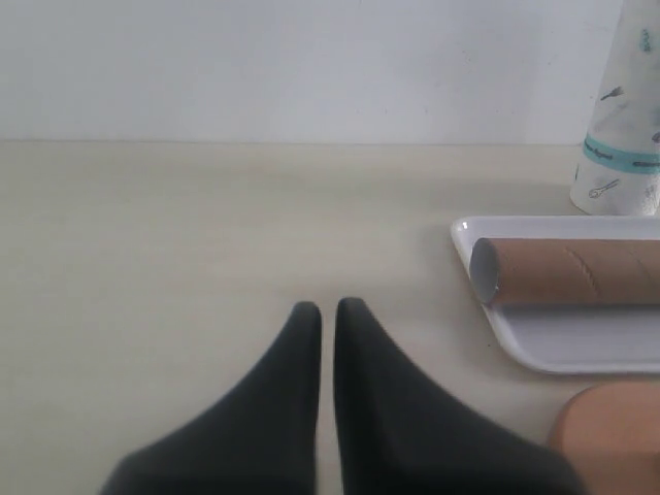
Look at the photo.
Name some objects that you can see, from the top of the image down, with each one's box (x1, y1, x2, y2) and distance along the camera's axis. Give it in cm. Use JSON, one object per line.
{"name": "white paper towel roll", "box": [570, 0, 660, 214], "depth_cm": 49.7}
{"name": "white tray", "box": [452, 217, 660, 374], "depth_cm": 38.1}
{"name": "brown cylinder", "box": [469, 238, 660, 304], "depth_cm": 37.6}
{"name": "brown round object", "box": [550, 383, 660, 495], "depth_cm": 29.5}

